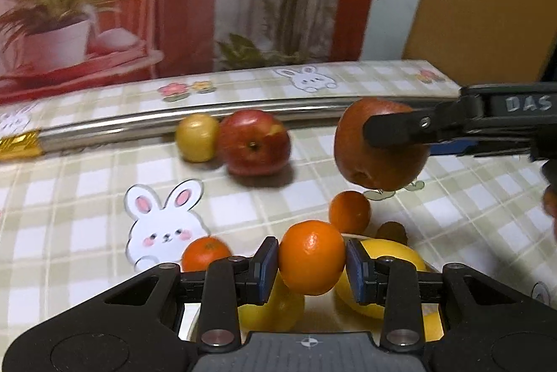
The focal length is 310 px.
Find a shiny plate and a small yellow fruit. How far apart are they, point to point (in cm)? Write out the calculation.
Shiny plate: pixel (316, 319), depth ≈ 19.4 cm
Small yellow fruit: pixel (197, 137), depth ≈ 27.3 cm
Gap in the image plane ≈ 16.9 cm
Depth gap = 27.3 − 19.4 = 7.9 cm
Total distance = √(gap in the image plane² + depth gap²) = √(16.9² + 7.9²) = 18.7 cm
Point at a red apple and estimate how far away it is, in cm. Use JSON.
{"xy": [253, 148], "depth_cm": 26.0}
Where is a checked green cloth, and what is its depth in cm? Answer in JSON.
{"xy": [85, 188], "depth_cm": 24.2}
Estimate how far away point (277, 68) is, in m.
0.484
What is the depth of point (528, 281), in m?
0.236
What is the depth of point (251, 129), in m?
0.259
